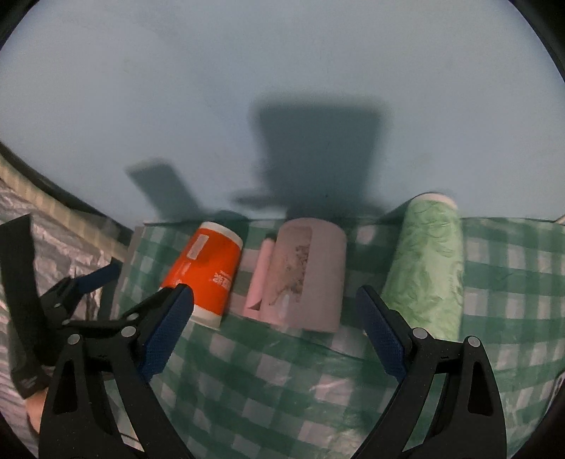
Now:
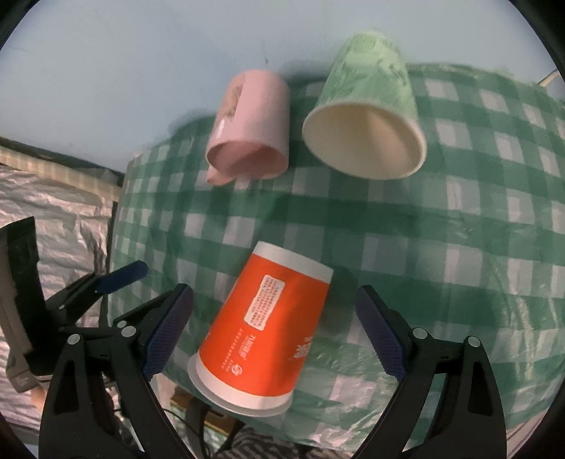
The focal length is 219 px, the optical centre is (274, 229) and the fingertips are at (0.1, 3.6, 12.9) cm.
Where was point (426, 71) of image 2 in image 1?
[469, 226]
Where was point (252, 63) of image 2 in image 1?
[310, 193]
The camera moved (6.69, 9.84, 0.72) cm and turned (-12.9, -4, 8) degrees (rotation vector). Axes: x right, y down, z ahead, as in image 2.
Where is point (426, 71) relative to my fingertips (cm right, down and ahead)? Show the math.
In image 1: (469, 226)
Lens distortion: too large to triangulate
Depth by eye ≈ 14.5 cm
Right of the camera ≈ 16.4 cm
Down from the camera ≈ -17.1 cm
From the fingertips = (right, down, depth) − fingertips = (16.4, -17.1, 14.5) − (0.1, 3.6, 12.9) = (16.3, -20.7, 1.6) cm
Between the fingers? no
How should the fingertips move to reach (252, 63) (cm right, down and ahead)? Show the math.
In image 1: (310, 193)
Lens distortion: too large to triangulate
Depth by eye ≈ 19.3 cm
Right of the camera ≈ -2.5 cm
Down from the camera ≈ -18.7 cm
From the fingertips = (right, down, depth) − fingertips = (-2.5, -18.7, 19.3) − (0.1, 3.6, 12.9) = (-2.6, -22.3, 6.4) cm
Between the fingers? no
